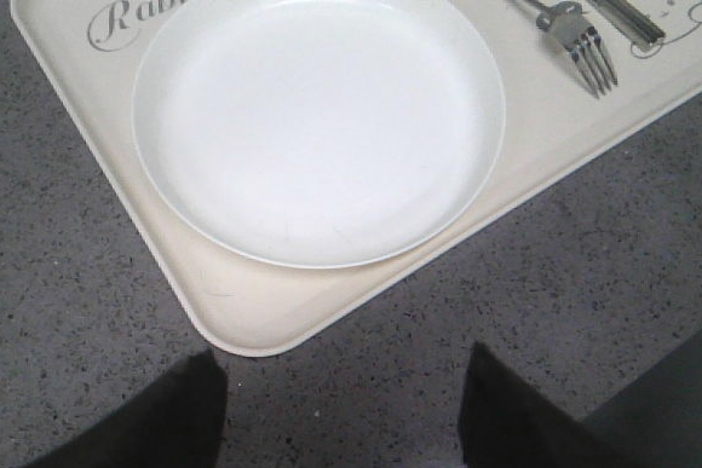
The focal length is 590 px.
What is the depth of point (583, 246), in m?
0.29
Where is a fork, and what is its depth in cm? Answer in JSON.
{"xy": [562, 21], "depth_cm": 32.8}
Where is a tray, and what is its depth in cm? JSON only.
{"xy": [254, 308], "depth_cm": 27.5}
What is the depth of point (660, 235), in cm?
29.5
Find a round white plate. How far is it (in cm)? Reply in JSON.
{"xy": [320, 133], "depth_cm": 31.0}
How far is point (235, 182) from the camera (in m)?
0.30
